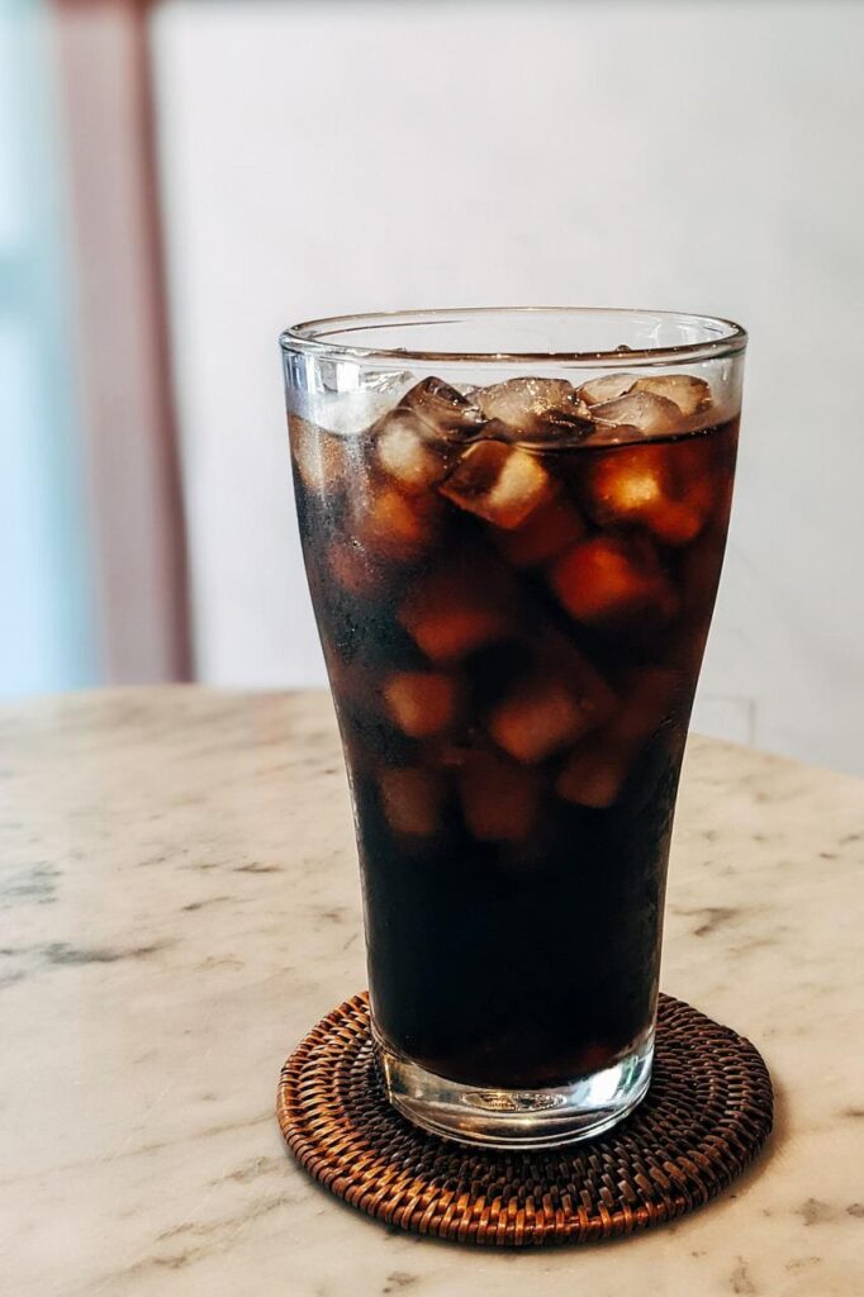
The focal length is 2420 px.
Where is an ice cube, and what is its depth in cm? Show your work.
Pixel: (650, 490)
Edge pixels: (589, 473), (710, 508)
Size in the image = sqrt((710 - 589)**2 + (508 - 473)**2) = 126 px
True size ~ 2.3 cm
Distance = focal length * true size / size in the image = 2420 * 2.3 / 126 = 44.2 cm
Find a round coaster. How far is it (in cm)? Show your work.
Pixel: (542, 1182)
Edge pixels: (289, 1146), (764, 1139)
Size in the image = sqrt((764 - 289)**2 + (1146 - 1139)**2) = 475 px
True size ~ 9.1 cm
Distance = focal length * true size / size in the image = 2420 * 9.1 / 475 = 46.4 cm
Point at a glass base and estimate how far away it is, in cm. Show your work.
Pixel: (518, 1103)
Edge pixels: (393, 1103), (642, 1096)
Size in the image = sqrt((642 - 393)**2 + (1103 - 1096)**2) = 249 px
True size ~ 4.9 cm
Distance = focal length * true size / size in the image = 2420 * 4.9 / 249 = 47.6 cm
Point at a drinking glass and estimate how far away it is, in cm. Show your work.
Pixel: (514, 679)
Edge pixels: (514, 309), (514, 1145)
Size in the image = 1145 - 309 = 836 px
True size ~ 15.8 cm
Distance = focal length * true size / size in the image = 2420 * 15.8 / 836 = 45.7 cm
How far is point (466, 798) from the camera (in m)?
0.458
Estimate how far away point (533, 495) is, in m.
0.433
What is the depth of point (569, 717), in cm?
45.0
